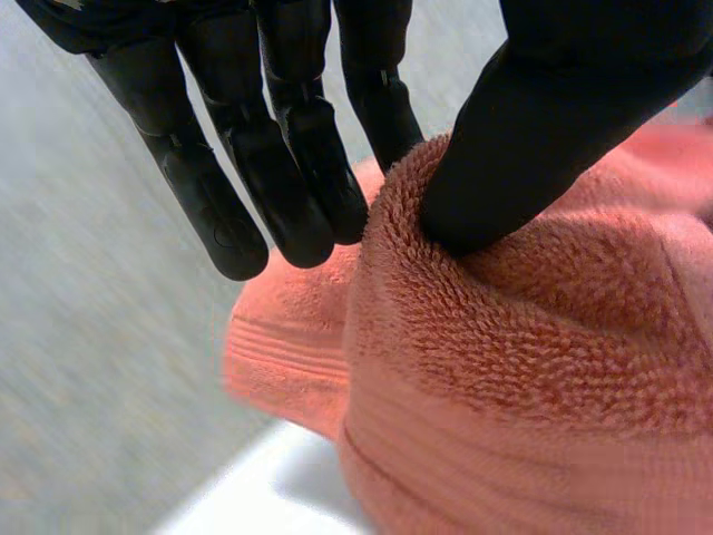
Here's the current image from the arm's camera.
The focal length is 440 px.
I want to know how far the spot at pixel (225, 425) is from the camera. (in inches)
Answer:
23.0 inches
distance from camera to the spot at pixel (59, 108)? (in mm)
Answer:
539 millimeters
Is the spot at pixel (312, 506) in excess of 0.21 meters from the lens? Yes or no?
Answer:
Yes
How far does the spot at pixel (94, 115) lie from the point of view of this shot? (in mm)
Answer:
556 millimeters
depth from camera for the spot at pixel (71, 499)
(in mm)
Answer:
498 millimeters
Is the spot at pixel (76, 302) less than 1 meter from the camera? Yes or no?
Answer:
Yes
